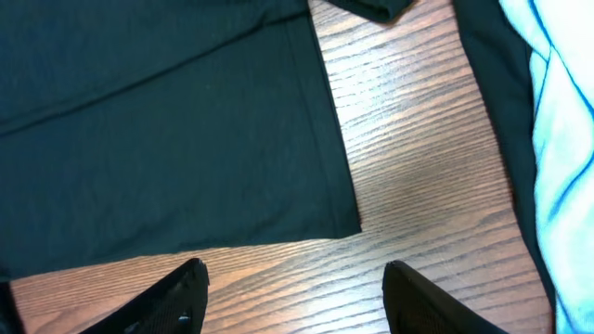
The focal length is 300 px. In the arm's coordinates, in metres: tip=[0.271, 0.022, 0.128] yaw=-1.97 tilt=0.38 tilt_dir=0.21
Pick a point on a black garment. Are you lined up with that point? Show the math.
Black garment: at (497, 51)
Where the gripper would land: (336, 191)
Error right in the image: about 0.099 m
Error up in the image: about 0.095 m
Image right, in the arm's axes = (cos(yaw), sin(yaw)) = (cos(-1.97), sin(-1.97)) = (-0.389, -0.921)
Image up, in the arm's axes = (-sin(yaw), cos(yaw)) = (0.921, -0.389)
Move = error right * image right + error up * image up = 0.099 * (-0.389, -0.921) + 0.095 * (0.921, -0.389) = (0.049, -0.128) m
New position = tip + move = (0.271, 0.022) + (0.049, -0.128) = (0.320, -0.106) m
Distance to move = sqrt(0.049^2 + (-0.128)^2) = 0.137 m
Lined up (within 0.02 m)? 0.137 >= 0.02, so no
